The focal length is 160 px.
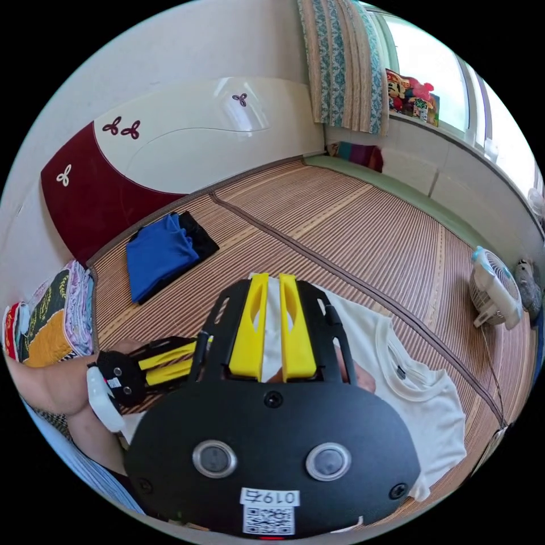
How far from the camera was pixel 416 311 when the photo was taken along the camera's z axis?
33.2 cm

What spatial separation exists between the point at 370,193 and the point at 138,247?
1.240 meters

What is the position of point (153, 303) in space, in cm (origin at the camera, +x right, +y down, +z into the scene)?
(-39.4, 8.8, 42.2)

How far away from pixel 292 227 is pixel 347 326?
406mm

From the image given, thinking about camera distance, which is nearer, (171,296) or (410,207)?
(171,296)

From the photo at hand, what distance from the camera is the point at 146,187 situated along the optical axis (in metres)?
0.563

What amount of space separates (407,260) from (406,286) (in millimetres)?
128

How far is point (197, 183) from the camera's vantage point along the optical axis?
746mm

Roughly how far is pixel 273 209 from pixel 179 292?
51.4cm

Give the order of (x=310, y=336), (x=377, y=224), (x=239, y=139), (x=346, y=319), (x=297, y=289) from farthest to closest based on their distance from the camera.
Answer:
1. (x=239, y=139)
2. (x=377, y=224)
3. (x=346, y=319)
4. (x=297, y=289)
5. (x=310, y=336)

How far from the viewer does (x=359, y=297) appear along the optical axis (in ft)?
1.237

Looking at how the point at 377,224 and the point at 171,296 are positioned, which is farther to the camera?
the point at 377,224

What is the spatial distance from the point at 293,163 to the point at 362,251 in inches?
38.79

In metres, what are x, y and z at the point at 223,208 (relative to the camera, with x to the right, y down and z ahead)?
(-0.256, -0.336, 0.724)

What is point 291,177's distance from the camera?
90.1 centimetres

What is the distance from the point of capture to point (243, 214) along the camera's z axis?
0.671 metres

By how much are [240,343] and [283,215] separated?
643 millimetres

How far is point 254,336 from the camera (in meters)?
0.073

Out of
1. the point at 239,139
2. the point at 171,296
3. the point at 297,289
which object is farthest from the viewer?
the point at 239,139

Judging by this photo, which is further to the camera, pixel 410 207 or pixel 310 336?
pixel 410 207

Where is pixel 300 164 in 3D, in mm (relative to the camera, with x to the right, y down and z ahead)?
(197, -875, 1063)

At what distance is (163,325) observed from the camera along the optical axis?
37.2cm

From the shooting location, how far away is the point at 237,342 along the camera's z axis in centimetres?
7.0
